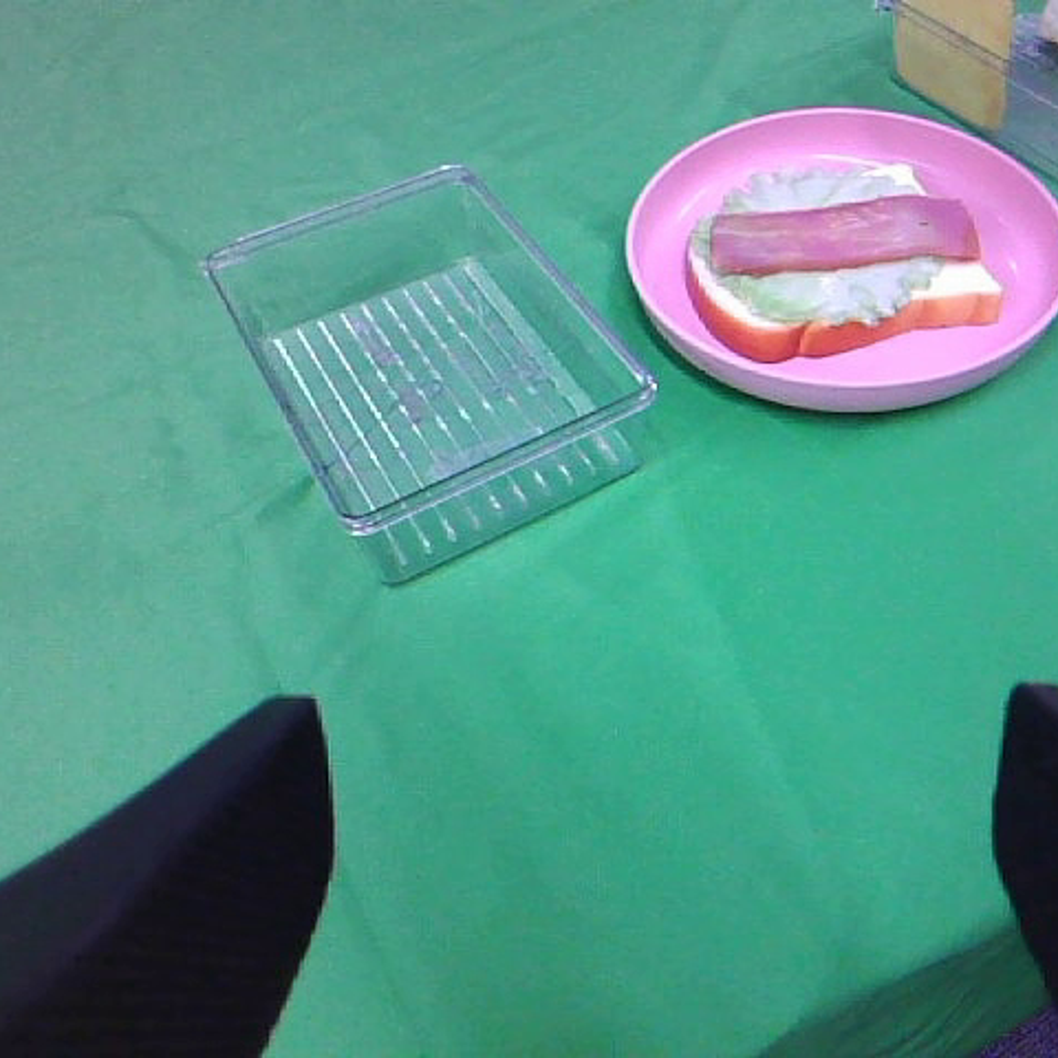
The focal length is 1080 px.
(1) To get the cheese slice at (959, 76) to the pink plate at (911, 369), which way does it have to go in the frame: down or up?
Solution: down
(2) Is the sandwich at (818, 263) too wide to grasp if the fingers open to 3 in?
Solution: yep
(3) Toward the sandwich, does the cheese slice need to move up or down in the image?
Solution: down
(4) Say right or left: which way should the sandwich move to be centred horizontally in this photo?
Solution: left
(5) Does the pink plate at (911, 369) have to shift right or left so it's in the horizontal middle of the photo?
Solution: left
(6) Given the location of the cheese slice at (959, 76), what camera-frame translation (left/right, up/down, forward/back) would bring the reddish bacon strip at (900, 225) to it?
Solution: right: 2.1 in / up: 4.1 in / forward: 3.7 in
